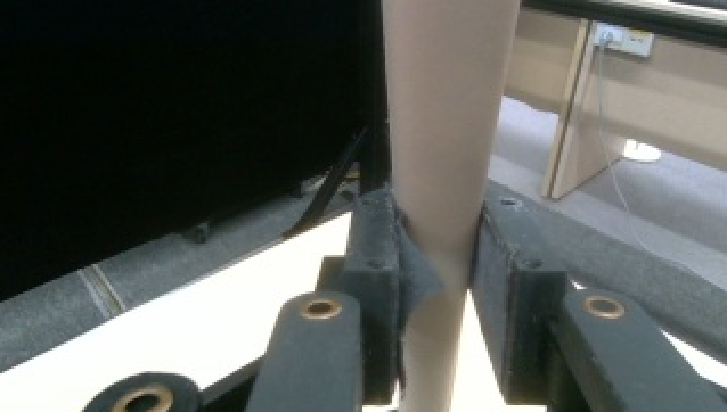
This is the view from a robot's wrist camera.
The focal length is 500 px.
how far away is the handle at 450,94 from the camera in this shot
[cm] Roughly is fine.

about 7 cm

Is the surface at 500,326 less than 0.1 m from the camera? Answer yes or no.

yes

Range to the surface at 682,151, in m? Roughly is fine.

about 1.40 m

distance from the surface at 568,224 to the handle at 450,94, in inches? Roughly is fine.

about 68 in

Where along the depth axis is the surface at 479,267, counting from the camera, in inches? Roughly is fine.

about 4 in

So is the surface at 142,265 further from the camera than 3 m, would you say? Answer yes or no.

no

